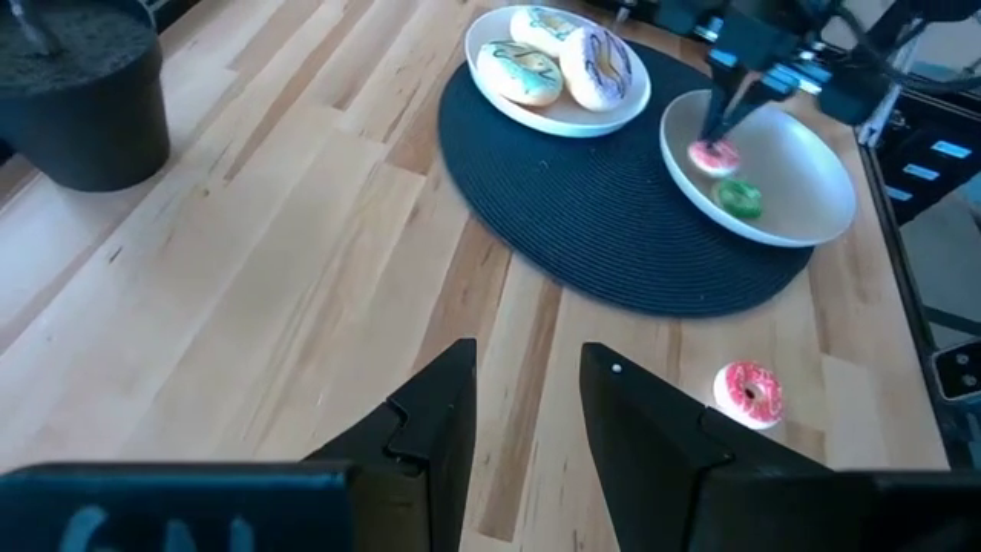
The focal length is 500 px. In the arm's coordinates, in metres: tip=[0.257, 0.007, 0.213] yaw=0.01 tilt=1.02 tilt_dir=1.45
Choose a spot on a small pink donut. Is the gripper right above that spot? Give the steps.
Small pink donut: at (747, 391)
Spot straight below the gripper: (435, 546)
Error right in the image: about 0.212 m
Error up in the image: about 0.101 m
Image right, in the arm's axes = (cos(yaw), sin(yaw)) = (cos(0.01), sin(0.01)) = (1.000, 0.010)
Image up, in the arm's axes = (-sin(yaw), cos(yaw)) = (-0.010, 1.000)
Move = error right * image right + error up * image up = 0.212 * (1.000, 0.010) + 0.101 * (-0.010, 1.000) = (0.211, 0.103) m
Target = tip + move = (0.257, 0.007) + (0.211, 0.103) = (0.468, 0.110) m
Distance to move = sqrt(0.211^2 + 0.103^2) = 0.235 m
Lined up (within 0.02 m)? 0.235 >= 0.02, so no
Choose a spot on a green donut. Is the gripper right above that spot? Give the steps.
Green donut: at (738, 197)
Spot straight below the gripper: (435, 546)
Error right in the image: about 0.253 m
Error up in the image: about 0.287 m
Image right, in the arm's axes = (cos(yaw), sin(yaw)) = (cos(0.01), sin(0.01)) = (1.000, 0.010)
Image up, in the arm's axes = (-sin(yaw), cos(yaw)) = (-0.010, 1.000)
Move = error right * image right + error up * image up = 0.253 * (1.000, 0.010) + 0.287 * (-0.010, 1.000) = (0.250, 0.290) m
Target = tip + move = (0.257, 0.007) + (0.250, 0.290) = (0.507, 0.297) m
Distance to move = sqrt(0.250^2 + 0.290^2) = 0.383 m
Lined up (within 0.02 m)? 0.383 >= 0.02, so no
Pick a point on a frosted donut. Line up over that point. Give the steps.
Frosted donut: at (593, 60)
Spot straight below the gripper: (435, 546)
Error right in the image: about 0.114 m
Error up in the image: about 0.408 m
Image right, in the arm's axes = (cos(yaw), sin(yaw)) = (cos(0.01), sin(0.01)) = (1.000, 0.010)
Image up, in the arm's axes = (-sin(yaw), cos(yaw)) = (-0.010, 1.000)
Move = error right * image right + error up * image up = 0.114 * (1.000, 0.010) + 0.408 * (-0.010, 1.000) = (0.110, 0.409) m
Target = tip + move = (0.257, 0.007) + (0.110, 0.409) = (0.367, 0.416) m
Distance to move = sqrt(0.110^2 + 0.409^2) = 0.424 m
Lined up before the move (within 0.02 m)? 0.424 >= 0.02, so no
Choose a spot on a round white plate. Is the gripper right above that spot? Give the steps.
Round white plate: at (563, 120)
Spot straight below the gripper: (435, 546)
Error right in the image: about 0.093 m
Error up in the image: about 0.365 m
Image right, in the arm's axes = (cos(yaw), sin(yaw)) = (cos(0.01), sin(0.01)) = (1.000, 0.010)
Image up, in the arm's axes = (-sin(yaw), cos(yaw)) = (-0.010, 1.000)
Move = error right * image right + error up * image up = 0.093 * (1.000, 0.010) + 0.365 * (-0.010, 1.000) = (0.089, 0.366) m
Target = tip + move = (0.257, 0.007) + (0.089, 0.366) = (0.346, 0.373) m
Distance to move = sqrt(0.089^2 + 0.366^2) = 0.377 m
Lined up (within 0.02 m)? 0.377 >= 0.02, so no
